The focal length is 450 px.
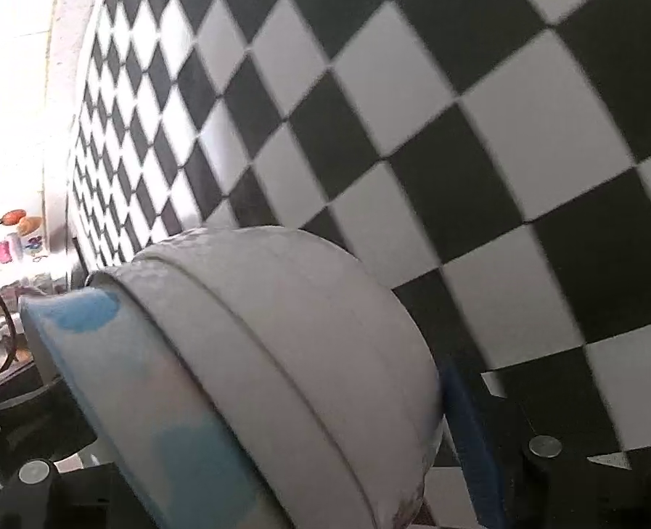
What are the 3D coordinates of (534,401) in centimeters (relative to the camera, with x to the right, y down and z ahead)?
(8.2, 5.5, 15.8)

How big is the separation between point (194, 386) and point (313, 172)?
5.77 inches

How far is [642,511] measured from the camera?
0.195 ft

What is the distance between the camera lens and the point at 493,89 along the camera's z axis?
12.8cm

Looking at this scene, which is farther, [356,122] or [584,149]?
[356,122]

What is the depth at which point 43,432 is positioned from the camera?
0.136 meters

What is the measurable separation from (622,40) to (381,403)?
0.116 meters

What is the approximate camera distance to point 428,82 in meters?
0.146

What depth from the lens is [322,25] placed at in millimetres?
171

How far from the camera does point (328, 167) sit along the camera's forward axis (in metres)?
0.200

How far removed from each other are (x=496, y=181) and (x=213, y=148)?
0.187 meters

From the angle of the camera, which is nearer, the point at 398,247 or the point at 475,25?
the point at 475,25

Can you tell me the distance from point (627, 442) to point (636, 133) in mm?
111

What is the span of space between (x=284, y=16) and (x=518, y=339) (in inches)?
6.83

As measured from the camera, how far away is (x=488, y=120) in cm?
13.4

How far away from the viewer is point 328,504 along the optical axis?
8.2 centimetres

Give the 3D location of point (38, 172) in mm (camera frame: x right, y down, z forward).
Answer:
(-459, -139, 595)

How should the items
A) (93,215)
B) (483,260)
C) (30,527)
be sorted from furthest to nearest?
(93,215) > (483,260) > (30,527)

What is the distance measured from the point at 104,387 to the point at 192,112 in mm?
242

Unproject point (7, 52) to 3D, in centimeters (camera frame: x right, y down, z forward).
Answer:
(-36.4, -23.0, 36.7)

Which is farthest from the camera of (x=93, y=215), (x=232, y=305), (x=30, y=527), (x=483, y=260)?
(x=93, y=215)

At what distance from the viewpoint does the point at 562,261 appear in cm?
13.2

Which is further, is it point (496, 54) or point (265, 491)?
point (496, 54)
